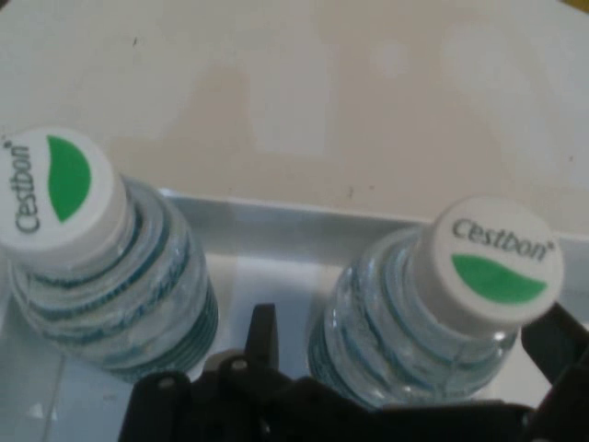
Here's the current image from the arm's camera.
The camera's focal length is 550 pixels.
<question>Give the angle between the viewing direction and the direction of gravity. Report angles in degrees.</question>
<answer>22°</answer>
